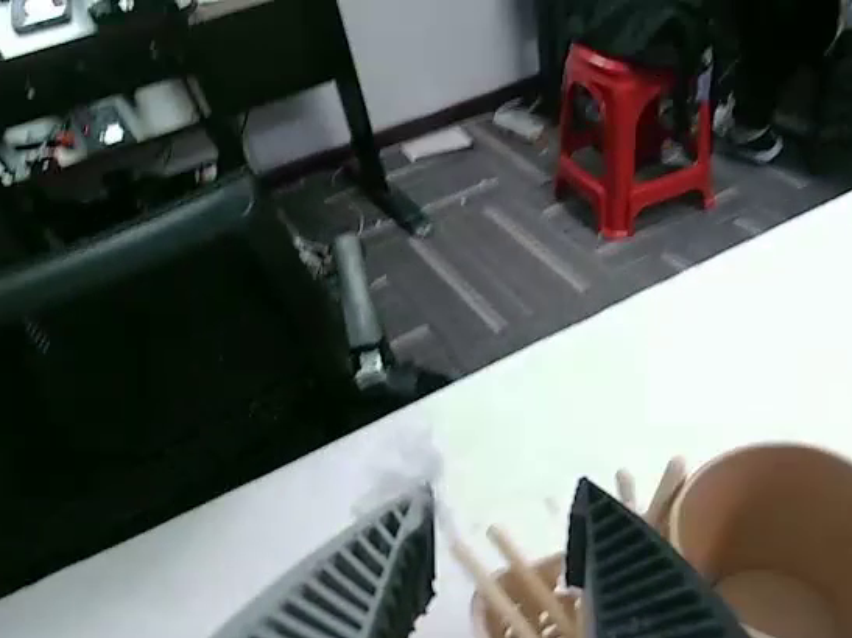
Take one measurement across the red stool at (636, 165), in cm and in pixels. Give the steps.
Actual size: about 36.5 cm
Edges: (631, 234), (644, 70)
Size in the image = sqrt((644 - 631)^2 + (234 - 70)^2) = 165 px
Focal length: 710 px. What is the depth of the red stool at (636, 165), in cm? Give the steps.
Distance from the camera = focal length * actual size / size in the image = 710 * 36.5 / 165 = 157.1 cm
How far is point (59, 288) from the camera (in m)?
0.480
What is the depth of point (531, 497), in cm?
42.5
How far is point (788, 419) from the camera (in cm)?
43.4
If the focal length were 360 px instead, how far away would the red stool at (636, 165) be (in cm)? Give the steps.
Distance from the camera = focal length * actual size / size in the image = 360 * 36.5 / 165 = 79.6 cm
